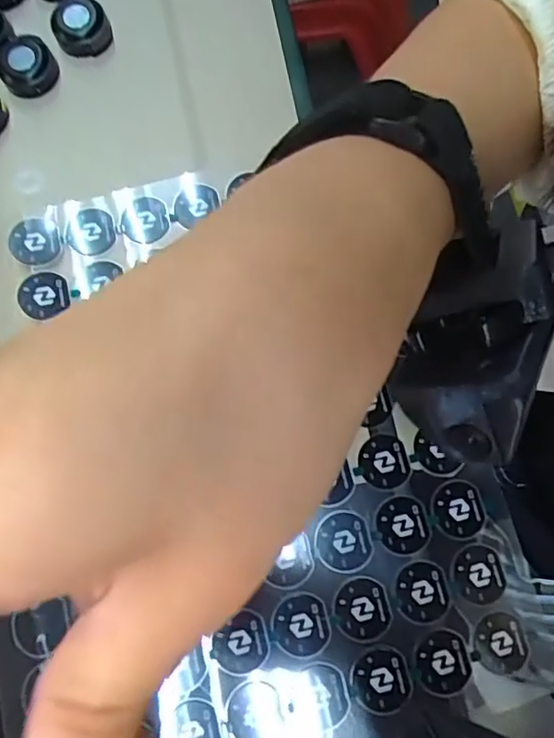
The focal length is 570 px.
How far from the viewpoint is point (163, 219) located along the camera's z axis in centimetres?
28.6

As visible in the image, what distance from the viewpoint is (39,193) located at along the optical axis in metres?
0.294

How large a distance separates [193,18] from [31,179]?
13.1 cm

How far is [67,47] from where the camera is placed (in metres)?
0.307

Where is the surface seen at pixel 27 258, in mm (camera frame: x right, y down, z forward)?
(-122, -54, 279)

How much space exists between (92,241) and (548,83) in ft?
0.683

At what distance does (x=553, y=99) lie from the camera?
0.188 m

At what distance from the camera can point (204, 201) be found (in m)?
0.291

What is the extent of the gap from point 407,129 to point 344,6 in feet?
2.338

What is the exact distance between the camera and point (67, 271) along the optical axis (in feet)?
0.916

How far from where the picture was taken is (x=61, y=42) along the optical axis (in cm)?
30.5

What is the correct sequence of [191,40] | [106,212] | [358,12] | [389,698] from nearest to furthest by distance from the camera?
[389,698] < [106,212] < [191,40] < [358,12]

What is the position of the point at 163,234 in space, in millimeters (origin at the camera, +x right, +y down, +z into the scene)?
(-57, -68, 286)

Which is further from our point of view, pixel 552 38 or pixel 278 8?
pixel 278 8

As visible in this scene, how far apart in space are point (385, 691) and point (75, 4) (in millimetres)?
366

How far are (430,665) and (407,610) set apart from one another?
0.078ft

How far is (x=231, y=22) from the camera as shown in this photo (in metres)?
0.321

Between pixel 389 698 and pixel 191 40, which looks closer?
pixel 389 698

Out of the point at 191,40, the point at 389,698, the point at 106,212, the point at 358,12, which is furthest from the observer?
the point at 358,12

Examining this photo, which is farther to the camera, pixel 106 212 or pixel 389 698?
pixel 106 212

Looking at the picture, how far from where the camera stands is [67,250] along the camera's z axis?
28.0 cm

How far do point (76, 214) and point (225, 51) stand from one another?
0.430 feet

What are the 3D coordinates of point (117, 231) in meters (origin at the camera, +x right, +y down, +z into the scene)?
(-0.080, -0.069, 0.287)
